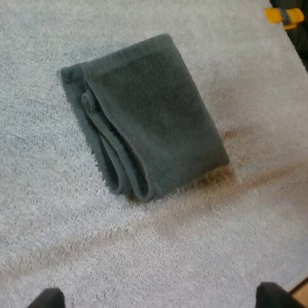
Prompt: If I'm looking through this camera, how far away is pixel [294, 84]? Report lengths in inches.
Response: 20.2 in

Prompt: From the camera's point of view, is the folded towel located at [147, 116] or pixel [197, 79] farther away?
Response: pixel [197, 79]

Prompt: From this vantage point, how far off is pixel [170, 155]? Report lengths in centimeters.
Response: 33.9 cm

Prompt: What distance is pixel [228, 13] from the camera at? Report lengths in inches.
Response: 19.1 in

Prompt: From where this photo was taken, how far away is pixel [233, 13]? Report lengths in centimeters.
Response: 49.3 cm

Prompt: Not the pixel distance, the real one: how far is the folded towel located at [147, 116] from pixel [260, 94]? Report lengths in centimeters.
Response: 18.2 cm

